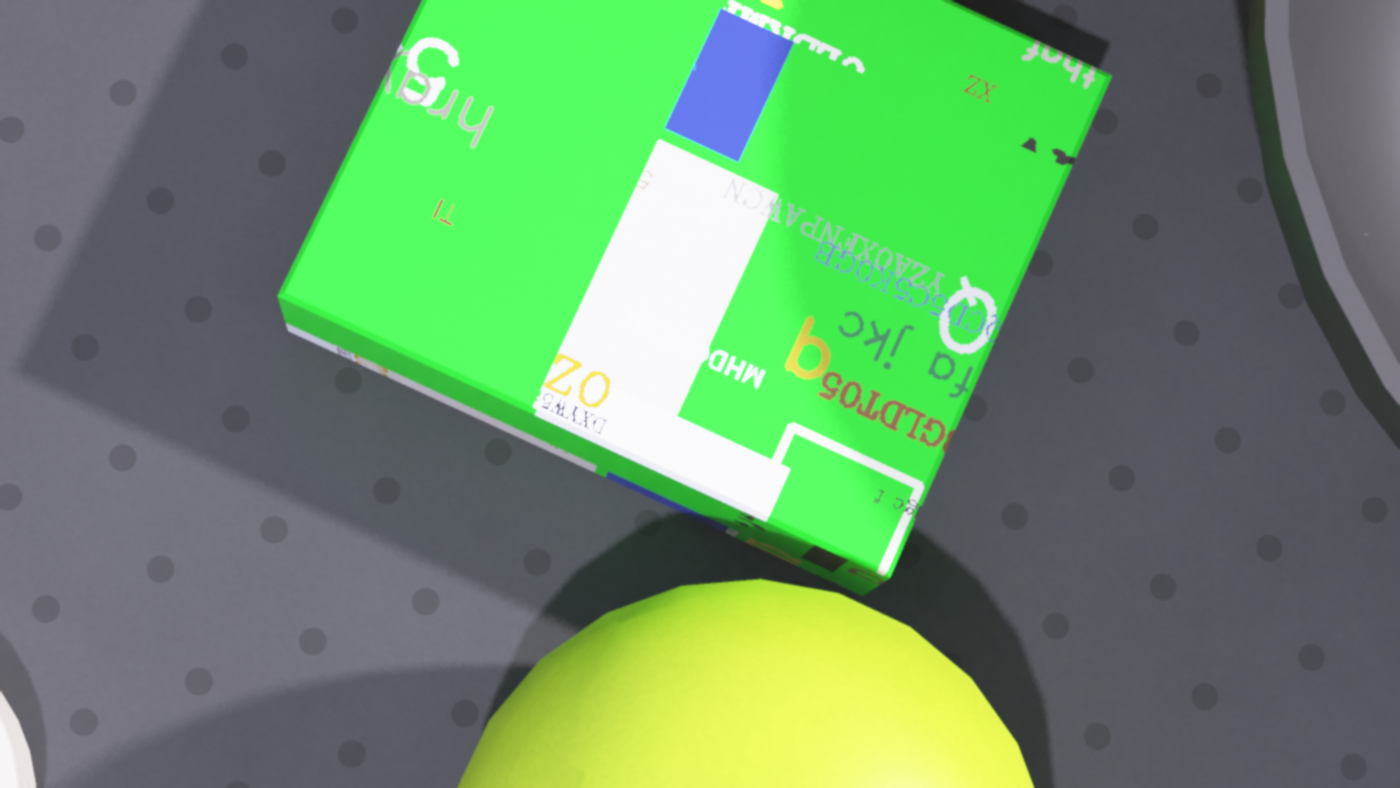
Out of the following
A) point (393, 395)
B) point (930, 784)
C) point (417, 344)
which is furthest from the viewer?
point (393, 395)

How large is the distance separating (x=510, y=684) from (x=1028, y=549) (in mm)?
78

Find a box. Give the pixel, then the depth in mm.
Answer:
[703,243], 427 mm

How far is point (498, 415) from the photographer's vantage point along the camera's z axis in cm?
43.8

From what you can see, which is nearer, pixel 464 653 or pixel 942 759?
pixel 942 759

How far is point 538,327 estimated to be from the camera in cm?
42.3

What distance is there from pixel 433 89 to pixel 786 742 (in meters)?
0.11

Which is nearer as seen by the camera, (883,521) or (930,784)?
(930,784)

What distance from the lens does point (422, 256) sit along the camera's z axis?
42.3 centimetres

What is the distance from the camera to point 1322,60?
442 mm

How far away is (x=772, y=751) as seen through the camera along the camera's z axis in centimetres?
37.5

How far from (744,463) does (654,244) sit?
3.3 cm

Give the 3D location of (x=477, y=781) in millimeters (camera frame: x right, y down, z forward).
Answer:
(-28, 49, 393)

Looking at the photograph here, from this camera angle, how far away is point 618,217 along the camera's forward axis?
1.399ft

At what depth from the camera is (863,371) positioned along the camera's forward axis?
16.76 inches

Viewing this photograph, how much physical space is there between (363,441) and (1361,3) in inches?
6.24

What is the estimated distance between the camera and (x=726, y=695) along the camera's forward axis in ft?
1.24

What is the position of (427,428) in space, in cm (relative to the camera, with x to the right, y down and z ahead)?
(-4.0, 0.5, 44.9)
